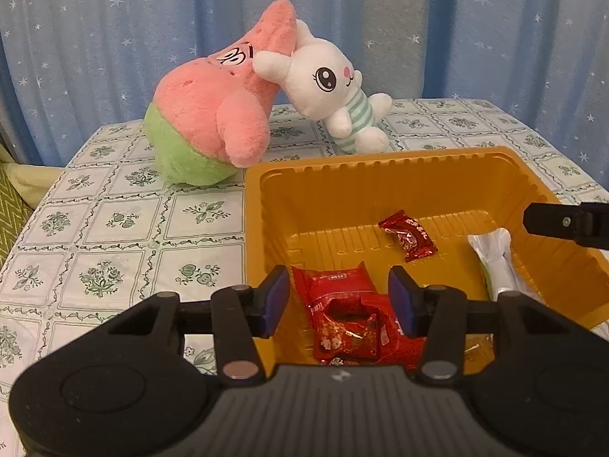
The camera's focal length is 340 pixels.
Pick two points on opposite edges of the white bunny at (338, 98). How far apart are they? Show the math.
Actual size ≈ 15.9 cm
Edges: (291, 55), (389, 146)
Size in pixels = √((389 - 291)² + (146 - 55)²) = 134 px
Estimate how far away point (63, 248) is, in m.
0.271
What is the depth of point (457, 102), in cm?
64.0
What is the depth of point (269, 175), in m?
0.283
